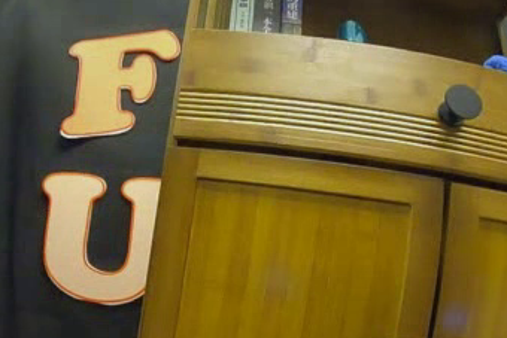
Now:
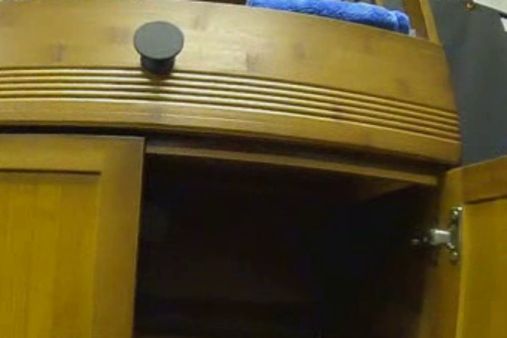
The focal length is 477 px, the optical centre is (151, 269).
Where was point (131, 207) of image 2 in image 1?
[435, 237]
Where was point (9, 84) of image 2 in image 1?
[331, 116]
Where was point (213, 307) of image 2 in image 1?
hidden
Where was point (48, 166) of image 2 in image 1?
[370, 194]
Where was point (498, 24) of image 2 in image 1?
out of view
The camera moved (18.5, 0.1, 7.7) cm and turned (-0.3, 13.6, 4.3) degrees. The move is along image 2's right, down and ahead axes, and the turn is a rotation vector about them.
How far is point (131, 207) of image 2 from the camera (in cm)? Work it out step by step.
Same point in image 1: (435, 237)
Lens distortion: too large to triangulate
Depth by eye ≈ 38.5 cm
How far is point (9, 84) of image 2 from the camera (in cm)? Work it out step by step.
Same point in image 1: (331, 116)
Lens distortion: too large to triangulate
Depth by eye ≈ 37.9 cm
